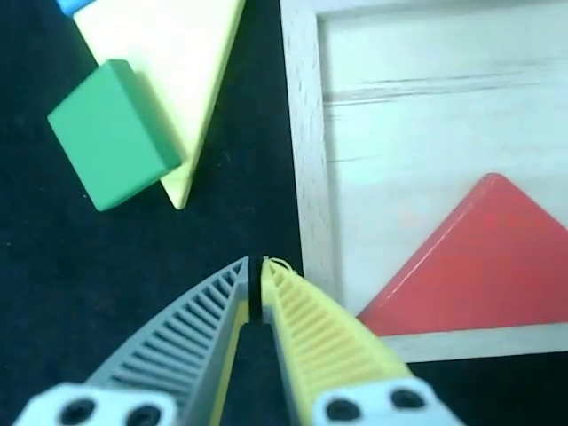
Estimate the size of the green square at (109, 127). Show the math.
Physical size ≈ 3.5 cm
Edge pixels: (83, 82), (146, 188)
Size in the image = sqrt((146 - 83)^2 + (188 - 82)^2) = 123 px
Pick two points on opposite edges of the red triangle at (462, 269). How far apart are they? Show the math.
Physical size ≈ 4.0 cm
Edge pixels: (458, 204), (467, 329)
Size in the image = sqrt((467 - 458)^2 + (329 - 204)^2) = 125 px
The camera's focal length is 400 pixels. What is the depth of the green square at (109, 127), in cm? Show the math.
Depth = focal length * physical size / size in the image = 400 * 3.5 / 123 = 11.4 cm
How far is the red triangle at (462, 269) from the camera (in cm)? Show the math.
Depth = focal length * physical size / size in the image = 400 * 4.0 / 125 = 12.8 cm
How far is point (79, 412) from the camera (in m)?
0.070
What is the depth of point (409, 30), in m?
0.124
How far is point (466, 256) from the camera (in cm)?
12.6
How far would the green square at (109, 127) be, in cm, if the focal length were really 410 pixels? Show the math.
Depth = focal length * physical size / size in the image = 410 * 3.5 / 123 = 11.7 cm
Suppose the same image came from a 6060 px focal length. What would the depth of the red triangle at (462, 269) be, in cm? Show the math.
Depth = focal length * physical size / size in the image = 6060 * 4.0 / 125 = 193.9 cm
